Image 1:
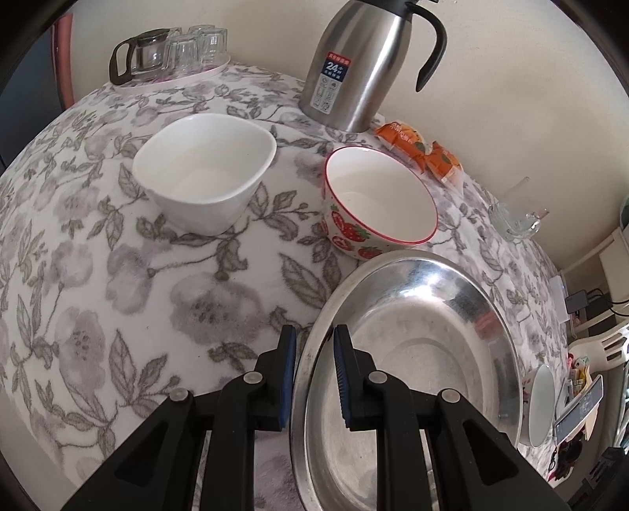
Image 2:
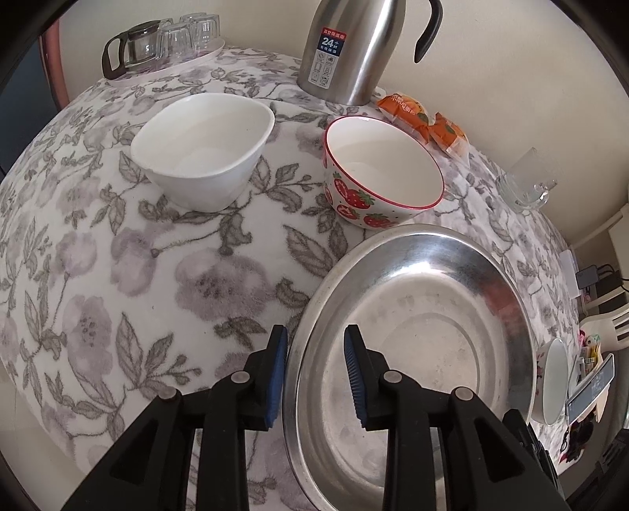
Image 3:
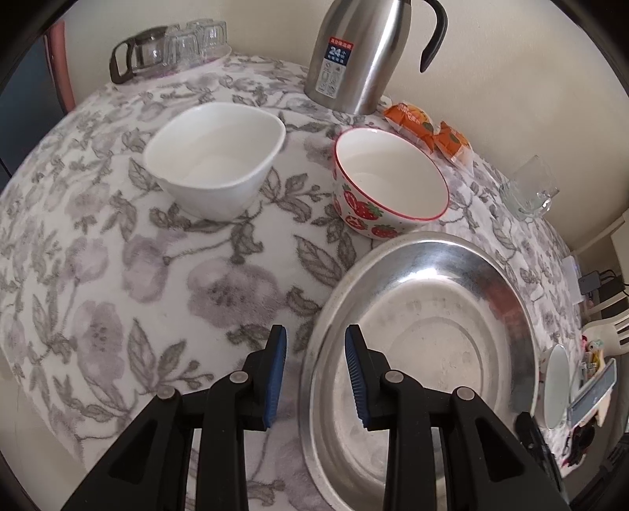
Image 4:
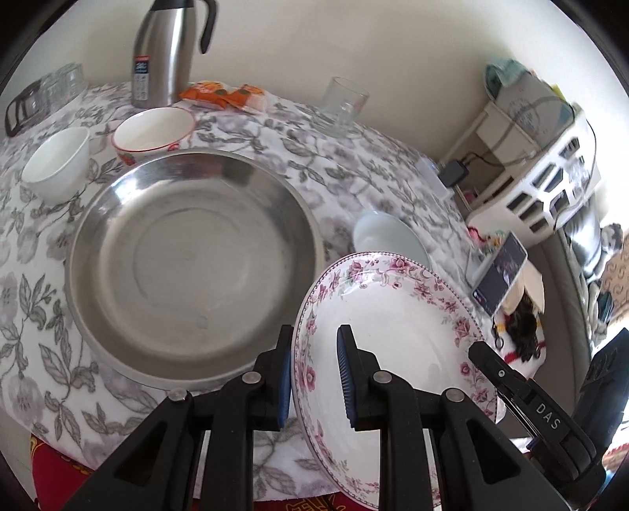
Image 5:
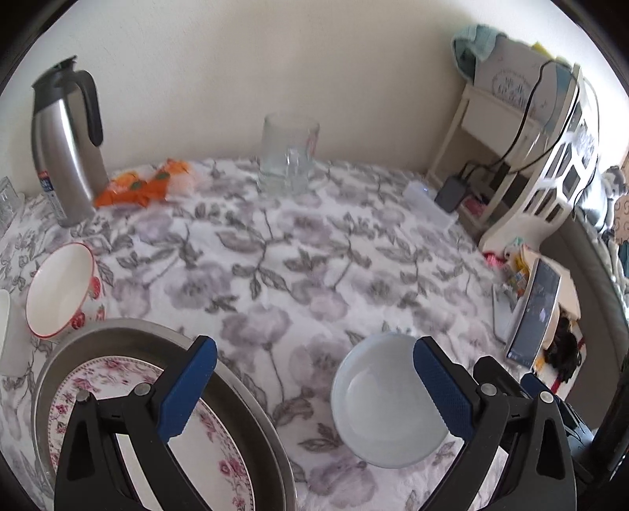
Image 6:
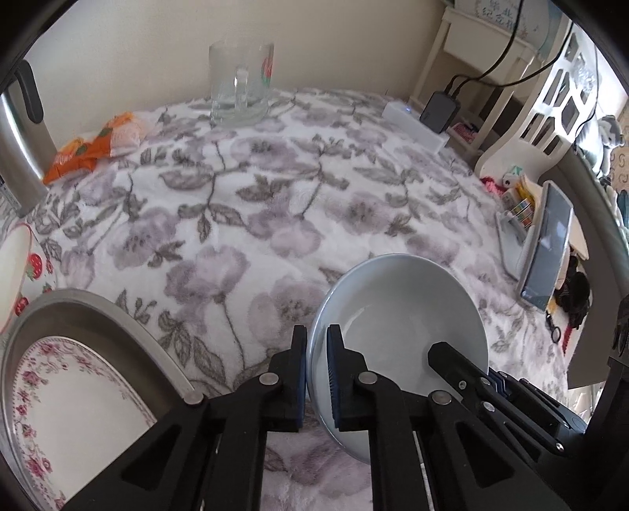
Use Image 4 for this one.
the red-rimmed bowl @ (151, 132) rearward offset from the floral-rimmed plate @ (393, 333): 0.07 m
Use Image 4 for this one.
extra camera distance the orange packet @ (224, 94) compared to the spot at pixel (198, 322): 0.16 m
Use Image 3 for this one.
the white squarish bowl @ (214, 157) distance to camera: 0.22 m
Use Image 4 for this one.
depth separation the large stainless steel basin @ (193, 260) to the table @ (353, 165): 0.21 m
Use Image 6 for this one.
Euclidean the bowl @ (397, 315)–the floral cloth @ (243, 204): 0.16 m
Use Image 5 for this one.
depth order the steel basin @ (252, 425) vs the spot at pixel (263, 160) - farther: the spot at pixel (263, 160)
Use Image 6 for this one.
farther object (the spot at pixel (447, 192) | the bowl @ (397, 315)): the spot at pixel (447, 192)
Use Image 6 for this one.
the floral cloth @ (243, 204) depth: 0.21 m
